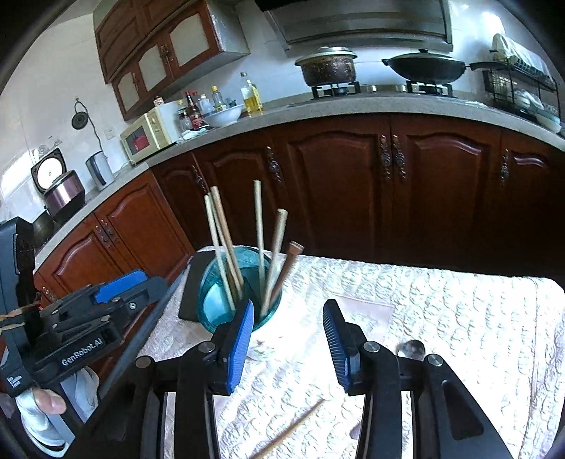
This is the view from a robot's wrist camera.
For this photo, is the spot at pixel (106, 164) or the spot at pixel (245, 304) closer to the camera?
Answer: the spot at pixel (245, 304)
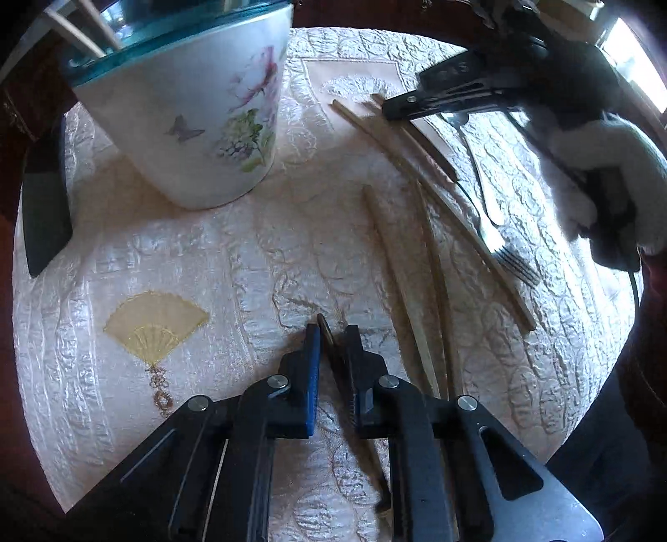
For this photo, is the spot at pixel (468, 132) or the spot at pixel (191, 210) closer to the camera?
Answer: the spot at pixel (191, 210)
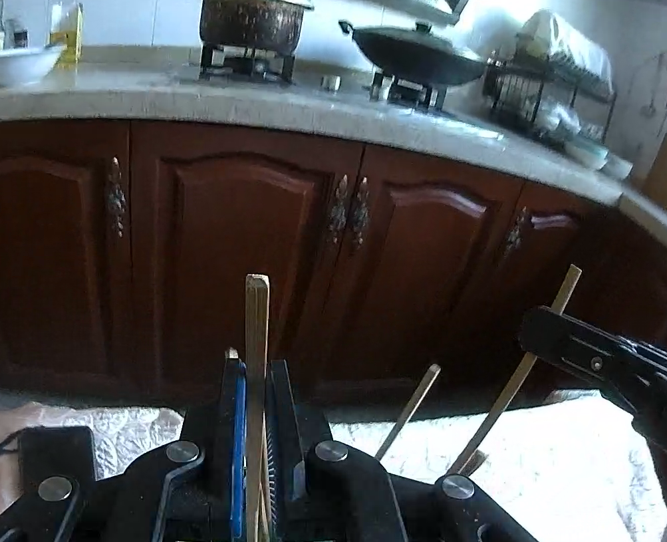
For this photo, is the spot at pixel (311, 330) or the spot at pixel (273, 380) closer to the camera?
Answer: the spot at pixel (273, 380)
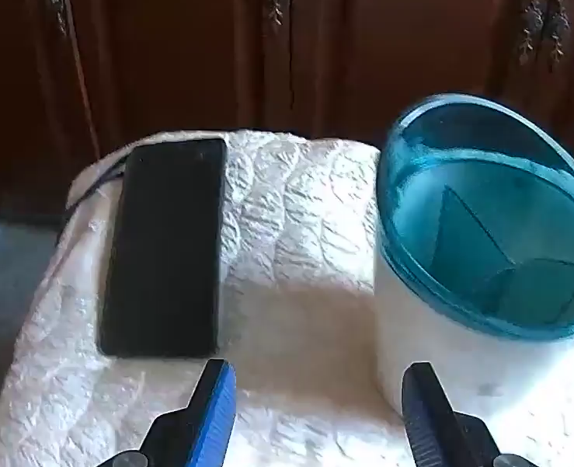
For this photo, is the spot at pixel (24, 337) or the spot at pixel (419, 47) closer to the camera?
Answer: the spot at pixel (24, 337)
